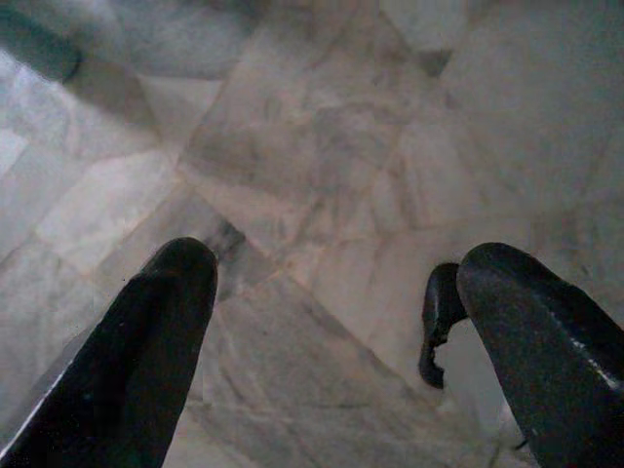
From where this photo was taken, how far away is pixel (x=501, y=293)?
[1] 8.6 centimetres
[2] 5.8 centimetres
1

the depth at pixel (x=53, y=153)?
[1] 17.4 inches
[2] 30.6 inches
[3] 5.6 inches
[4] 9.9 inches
2

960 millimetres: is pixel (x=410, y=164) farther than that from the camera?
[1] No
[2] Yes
1

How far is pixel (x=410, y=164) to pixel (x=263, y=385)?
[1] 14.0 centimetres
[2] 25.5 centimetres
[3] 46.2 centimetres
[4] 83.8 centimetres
3

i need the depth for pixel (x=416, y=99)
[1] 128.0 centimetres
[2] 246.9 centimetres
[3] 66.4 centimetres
3

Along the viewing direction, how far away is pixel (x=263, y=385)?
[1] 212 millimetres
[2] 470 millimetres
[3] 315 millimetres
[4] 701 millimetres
4

